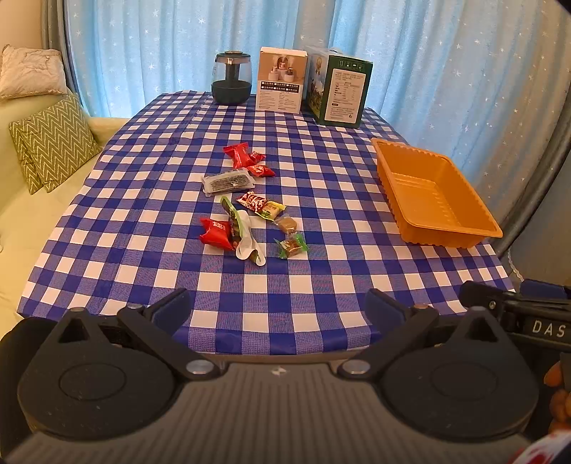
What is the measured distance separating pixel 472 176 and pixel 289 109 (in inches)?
38.75

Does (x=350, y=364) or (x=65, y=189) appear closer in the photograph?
(x=350, y=364)

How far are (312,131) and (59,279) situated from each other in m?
0.633

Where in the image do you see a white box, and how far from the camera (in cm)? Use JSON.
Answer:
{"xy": [282, 86], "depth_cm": 68.9}

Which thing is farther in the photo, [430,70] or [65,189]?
[65,189]

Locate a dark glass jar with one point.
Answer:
(231, 79)

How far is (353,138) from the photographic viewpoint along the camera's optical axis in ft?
2.086

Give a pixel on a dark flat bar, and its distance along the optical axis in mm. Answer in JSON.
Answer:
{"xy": [228, 181], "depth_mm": 431}

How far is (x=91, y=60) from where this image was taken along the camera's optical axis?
94.9 centimetres

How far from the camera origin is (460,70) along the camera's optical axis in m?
0.705

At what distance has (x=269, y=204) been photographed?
41.6 centimetres

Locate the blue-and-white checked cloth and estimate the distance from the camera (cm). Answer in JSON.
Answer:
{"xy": [143, 214], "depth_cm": 38.1}

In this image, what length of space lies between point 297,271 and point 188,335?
6.14 inches

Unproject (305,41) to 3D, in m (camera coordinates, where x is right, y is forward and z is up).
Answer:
(0.096, 0.753, 0.633)

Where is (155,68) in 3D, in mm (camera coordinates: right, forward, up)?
(-559, 968, 716)

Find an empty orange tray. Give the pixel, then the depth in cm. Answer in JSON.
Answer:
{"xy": [475, 232], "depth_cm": 33.5}

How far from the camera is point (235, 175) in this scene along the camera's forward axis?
44.2 centimetres

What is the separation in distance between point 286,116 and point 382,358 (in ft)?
2.386

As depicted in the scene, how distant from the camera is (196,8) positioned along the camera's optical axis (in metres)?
0.764

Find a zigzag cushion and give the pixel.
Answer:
(54, 143)

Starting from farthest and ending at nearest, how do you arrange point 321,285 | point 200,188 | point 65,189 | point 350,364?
point 65,189, point 200,188, point 321,285, point 350,364

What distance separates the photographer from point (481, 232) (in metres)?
0.337

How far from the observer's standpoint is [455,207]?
0.466 m
